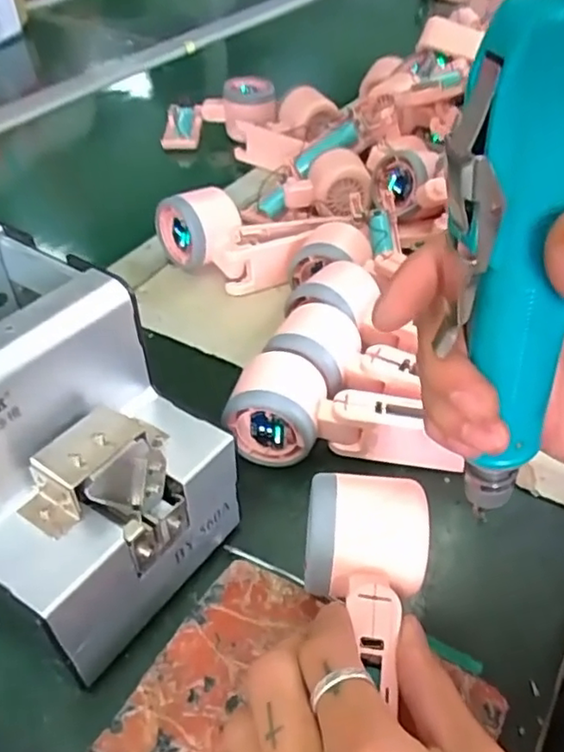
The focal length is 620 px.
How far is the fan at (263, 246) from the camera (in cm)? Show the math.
Endpoints: (156, 207), (368, 259)
Actual size ≈ 18.5 cm
Apparent size = √((368 − 156)² + (259 − 207)²) = 218 px
Distance = focal length × actual size / apparent size = 620 × 18.5 / 218 = 52.6 cm
